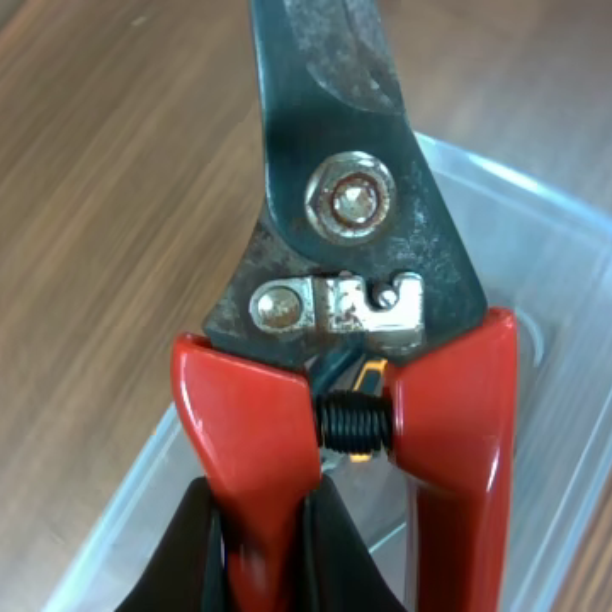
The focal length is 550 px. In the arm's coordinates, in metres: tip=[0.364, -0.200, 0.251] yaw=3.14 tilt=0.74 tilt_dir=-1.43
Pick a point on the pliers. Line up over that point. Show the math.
Pliers: at (354, 288)
Where the gripper would land: (261, 503)
Gap right in the picture ≈ 0.016 m
Gap up in the picture ≈ 0.032 m
Picture right, in the arm's axes = (cos(yaw), sin(yaw)) = (cos(3.14), sin(3.14)) = (-1.000, 0.002)
Picture up, in the arm's axes = (-sin(yaw), cos(yaw)) = (-0.002, -1.000)
Move = gap right × picture right + gap up × picture up = 0.016 × (-1.000, 0.002) + 0.032 × (-0.002, -1.000) = (-0.016, -0.032) m
Target = tip + move = (0.364, -0.200) + (-0.016, -0.032) = (0.348, -0.232) m
Distance to move = √((-0.016)² + (-0.032)²) = 0.036 m
Lined up before the move (within 0.02 m)? 0.036 ≥ 0.02, so no
